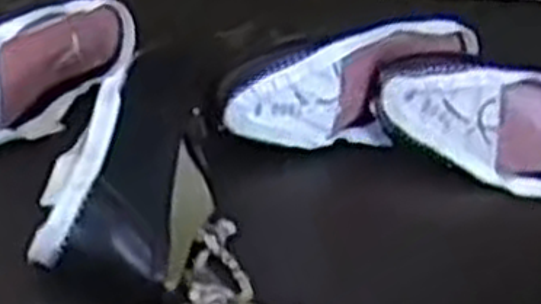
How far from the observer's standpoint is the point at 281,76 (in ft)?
2.60

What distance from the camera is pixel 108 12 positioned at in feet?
2.85

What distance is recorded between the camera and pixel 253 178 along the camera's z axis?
804 millimetres

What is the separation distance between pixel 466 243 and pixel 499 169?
78 millimetres

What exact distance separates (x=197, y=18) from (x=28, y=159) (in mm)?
276

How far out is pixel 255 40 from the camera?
0.95 meters

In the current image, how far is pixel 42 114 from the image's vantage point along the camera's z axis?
837 mm

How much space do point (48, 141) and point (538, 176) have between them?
1.192 ft

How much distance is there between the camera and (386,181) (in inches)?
32.31

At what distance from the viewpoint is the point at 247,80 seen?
0.80 m

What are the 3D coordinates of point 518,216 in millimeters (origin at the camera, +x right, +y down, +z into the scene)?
(175, 45, 787)

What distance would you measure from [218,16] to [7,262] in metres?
0.40

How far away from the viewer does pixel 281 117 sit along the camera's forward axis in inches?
31.65

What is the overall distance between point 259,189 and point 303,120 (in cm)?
6.2

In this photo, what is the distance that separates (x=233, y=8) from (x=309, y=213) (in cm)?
27.2

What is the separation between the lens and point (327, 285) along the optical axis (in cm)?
77.1

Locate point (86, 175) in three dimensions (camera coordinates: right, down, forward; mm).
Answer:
(-112, 14, 659)

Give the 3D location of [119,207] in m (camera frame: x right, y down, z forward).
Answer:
(-0.091, 0.033, 0.655)
